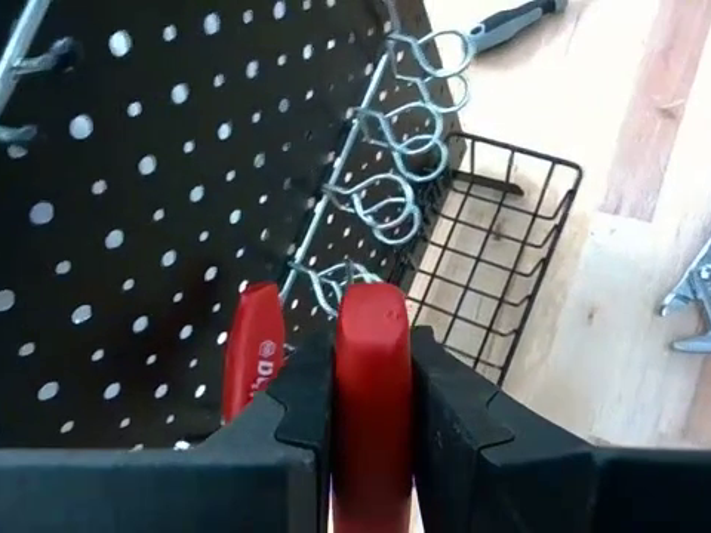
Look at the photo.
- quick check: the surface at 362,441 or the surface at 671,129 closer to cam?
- The surface at 362,441.
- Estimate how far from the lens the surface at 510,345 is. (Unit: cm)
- 42.1 cm.
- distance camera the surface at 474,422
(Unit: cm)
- 6.6 cm.
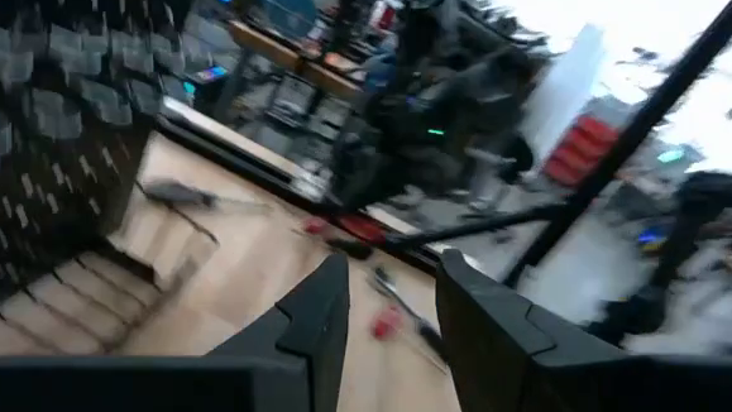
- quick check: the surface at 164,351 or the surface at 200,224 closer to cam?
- The surface at 164,351.
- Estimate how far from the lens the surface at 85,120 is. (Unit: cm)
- 28.7 cm.
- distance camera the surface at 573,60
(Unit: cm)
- 408.1 cm.
